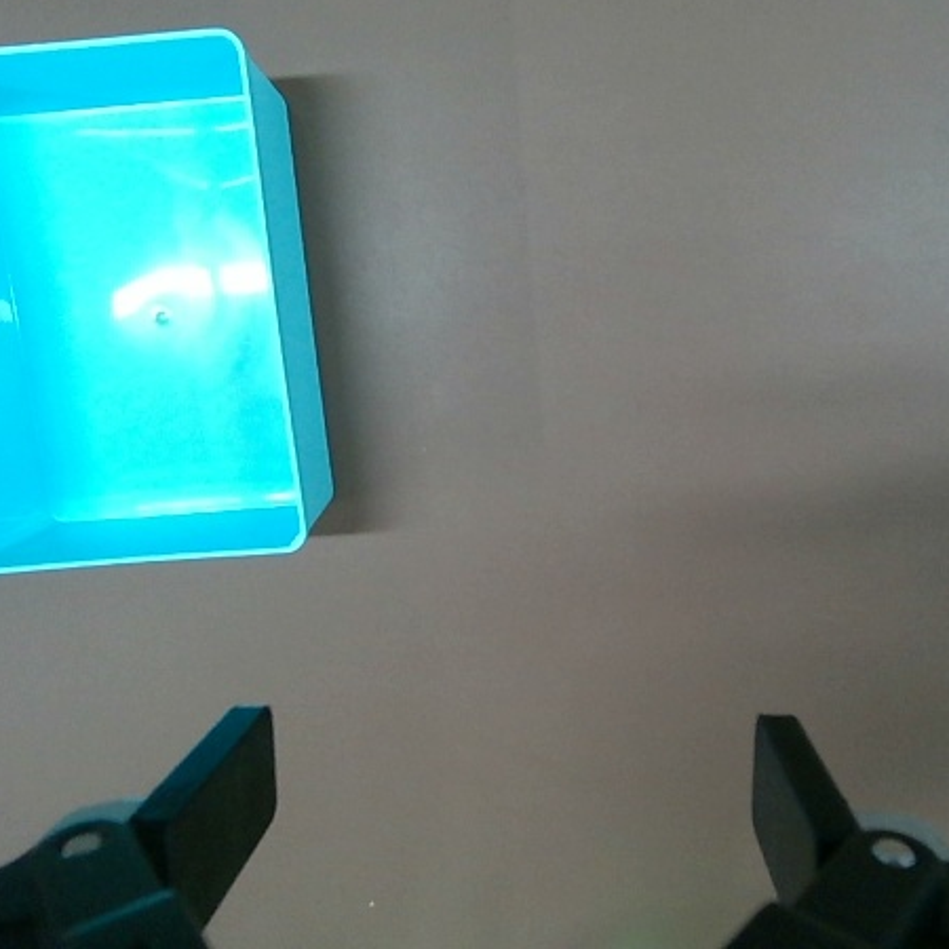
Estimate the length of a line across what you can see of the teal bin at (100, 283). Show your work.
Physical size: about 32.3 cm
Opposite edges: (81, 42), (124, 561)
Apparent size = sqrt((124 - 81)^2 + (561 - 42)^2) = 521 px
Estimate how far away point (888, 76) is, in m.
0.58
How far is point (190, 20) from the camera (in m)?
0.57
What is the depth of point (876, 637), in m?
0.64
